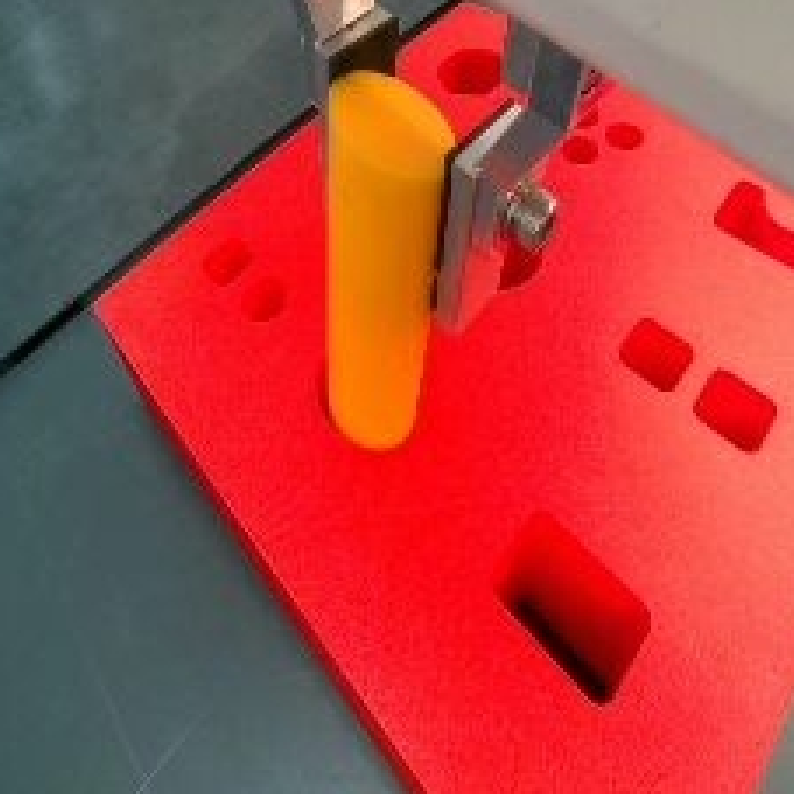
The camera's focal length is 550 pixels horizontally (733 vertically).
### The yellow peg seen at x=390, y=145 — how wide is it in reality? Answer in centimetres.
2.5 cm

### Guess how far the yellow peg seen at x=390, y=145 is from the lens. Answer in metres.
0.115 m

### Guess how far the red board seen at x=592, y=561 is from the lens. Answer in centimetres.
14.3 cm

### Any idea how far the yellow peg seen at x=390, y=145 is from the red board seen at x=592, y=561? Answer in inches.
3.8 in

